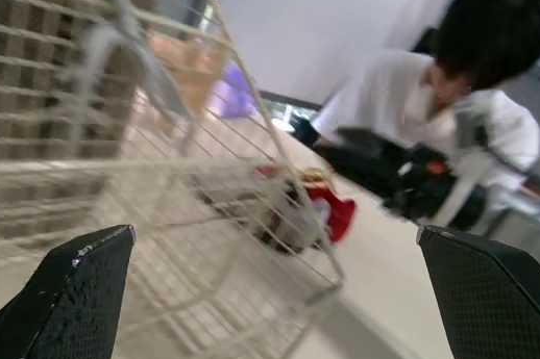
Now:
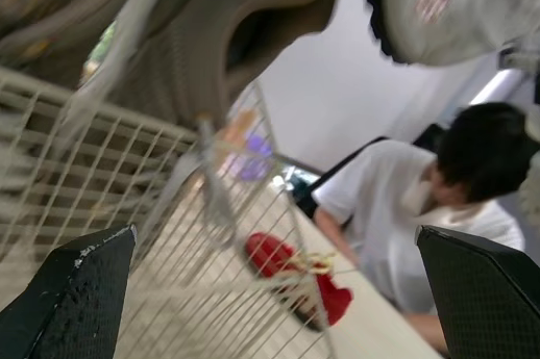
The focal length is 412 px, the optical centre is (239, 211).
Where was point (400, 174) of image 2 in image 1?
[399, 84]
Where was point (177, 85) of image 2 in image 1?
out of view
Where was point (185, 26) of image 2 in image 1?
out of view
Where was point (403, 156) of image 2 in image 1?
[399, 64]
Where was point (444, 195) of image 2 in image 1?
[448, 92]
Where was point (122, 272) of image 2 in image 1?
on the gripper
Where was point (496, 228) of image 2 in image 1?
[509, 120]
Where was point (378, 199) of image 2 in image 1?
[380, 114]
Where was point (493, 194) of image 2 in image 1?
[501, 81]
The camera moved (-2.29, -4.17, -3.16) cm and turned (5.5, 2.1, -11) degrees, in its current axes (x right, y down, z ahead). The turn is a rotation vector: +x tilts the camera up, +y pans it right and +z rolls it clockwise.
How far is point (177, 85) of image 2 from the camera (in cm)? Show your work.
Match in image 1: out of view, so can't triangulate
Estimated depth ~ 18.1 cm
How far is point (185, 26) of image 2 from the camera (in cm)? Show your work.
Match in image 1: out of view, so can't triangulate
Estimated depth ~ 17.3 cm
